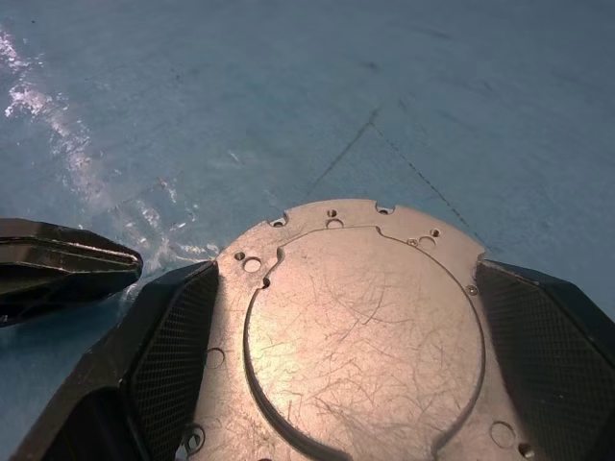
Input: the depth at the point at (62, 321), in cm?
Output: around 13.8 cm
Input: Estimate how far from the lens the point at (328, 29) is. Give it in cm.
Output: around 27.6 cm
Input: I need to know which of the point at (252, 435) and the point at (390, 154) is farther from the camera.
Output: the point at (390, 154)
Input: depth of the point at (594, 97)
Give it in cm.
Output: around 22.5 cm
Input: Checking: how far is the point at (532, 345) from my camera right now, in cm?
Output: around 7.6 cm
